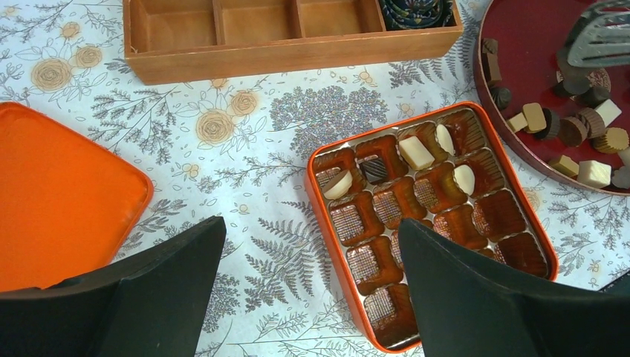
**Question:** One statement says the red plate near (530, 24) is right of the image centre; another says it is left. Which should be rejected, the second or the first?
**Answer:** the second

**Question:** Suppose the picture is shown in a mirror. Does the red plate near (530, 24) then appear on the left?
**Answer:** yes

